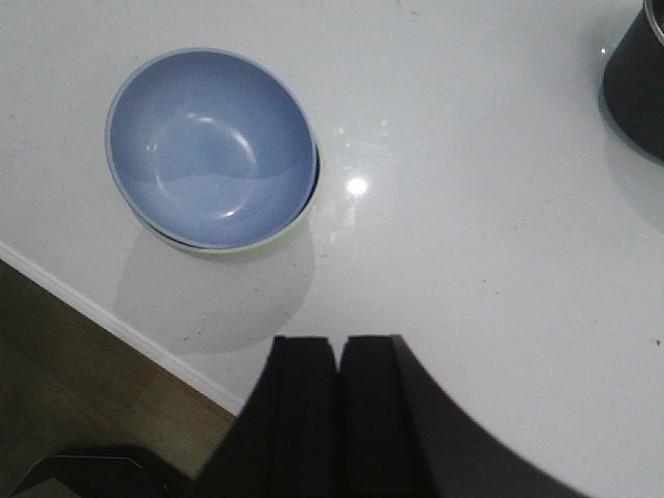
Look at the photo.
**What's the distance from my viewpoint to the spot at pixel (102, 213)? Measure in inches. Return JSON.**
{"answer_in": 15.5}

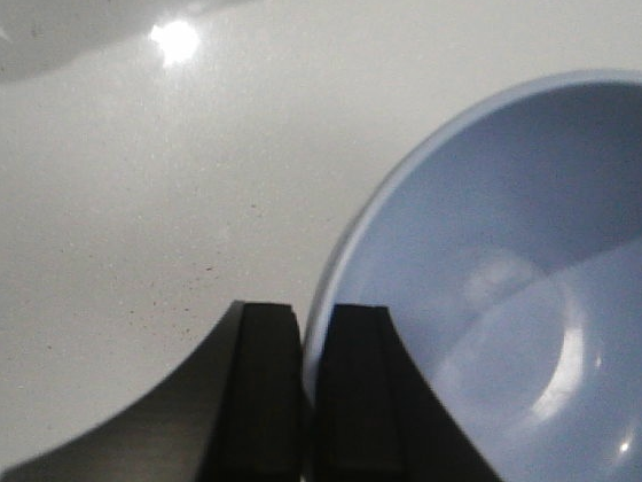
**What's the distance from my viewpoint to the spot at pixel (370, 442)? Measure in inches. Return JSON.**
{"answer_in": 3.1}

